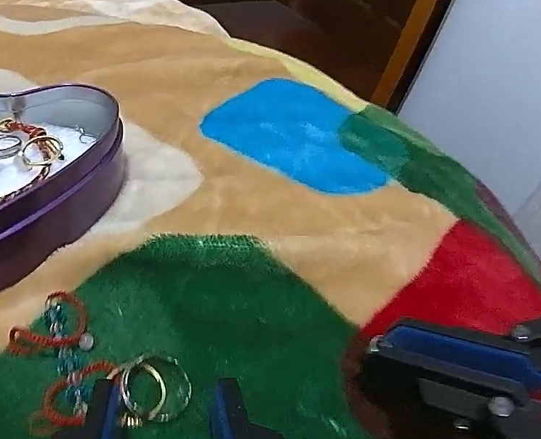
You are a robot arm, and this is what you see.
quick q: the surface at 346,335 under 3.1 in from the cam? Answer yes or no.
No.
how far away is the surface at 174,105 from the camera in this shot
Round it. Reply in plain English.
The scene depth at the surface at 174,105 is 9 in.
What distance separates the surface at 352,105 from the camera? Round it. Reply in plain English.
The surface at 352,105 sits 12 in from the camera.
